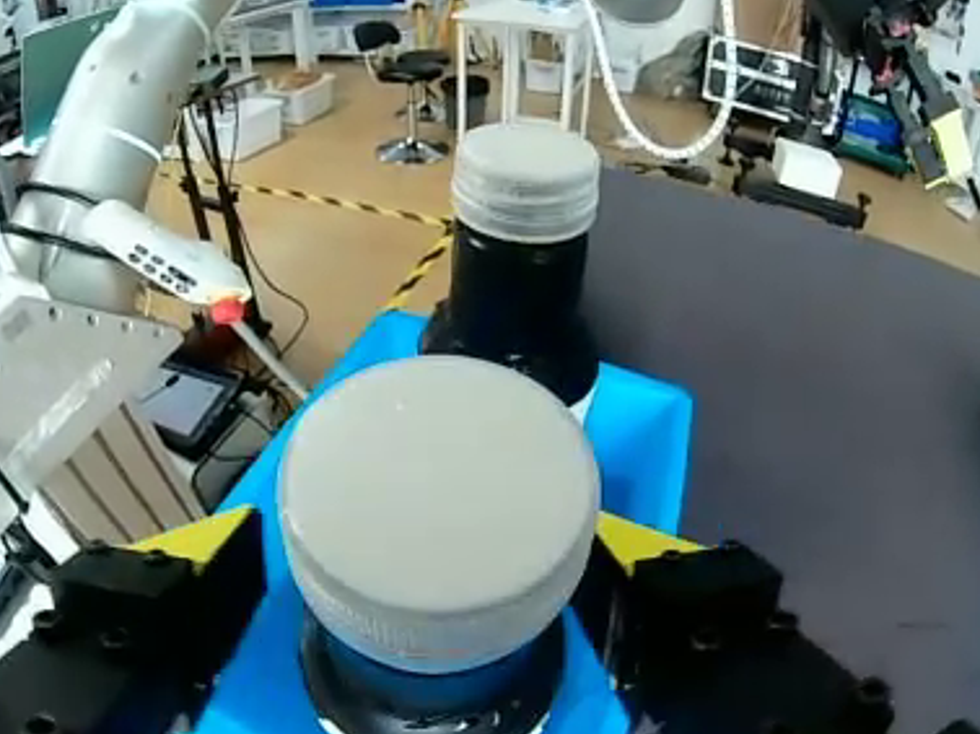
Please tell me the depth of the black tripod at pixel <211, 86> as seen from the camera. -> 41.3 inches.
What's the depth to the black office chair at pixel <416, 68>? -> 94.9 inches.
